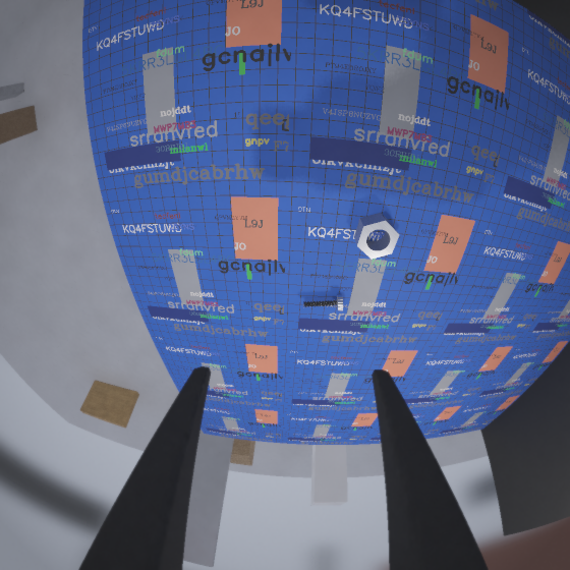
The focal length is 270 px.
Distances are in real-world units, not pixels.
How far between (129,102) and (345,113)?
20.9cm

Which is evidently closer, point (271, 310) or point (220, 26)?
point (220, 26)

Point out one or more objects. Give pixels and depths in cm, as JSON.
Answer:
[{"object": "bolt", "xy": [327, 302], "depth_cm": 31.7}, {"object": "nut", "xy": [380, 244], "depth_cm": 26.6}]

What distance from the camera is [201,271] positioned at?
1.032ft

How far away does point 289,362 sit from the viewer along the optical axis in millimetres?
412

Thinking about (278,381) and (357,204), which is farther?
(278,381)

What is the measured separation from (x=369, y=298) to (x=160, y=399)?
2.367 m

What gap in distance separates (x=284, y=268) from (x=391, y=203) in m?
0.136

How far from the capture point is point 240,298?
33.7 cm

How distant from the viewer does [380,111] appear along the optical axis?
194mm

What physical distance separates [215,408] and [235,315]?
314 mm

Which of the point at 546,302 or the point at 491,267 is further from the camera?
the point at 546,302

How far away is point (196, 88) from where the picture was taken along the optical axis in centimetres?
18.9

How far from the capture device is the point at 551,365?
16.17 inches

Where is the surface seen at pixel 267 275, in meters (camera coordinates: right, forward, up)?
(-0.021, 0.312, 0.011)

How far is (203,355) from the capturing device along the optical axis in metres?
0.420

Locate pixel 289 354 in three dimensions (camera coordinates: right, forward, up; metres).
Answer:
(0.007, 0.399, -0.106)

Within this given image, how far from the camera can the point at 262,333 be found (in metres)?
0.374
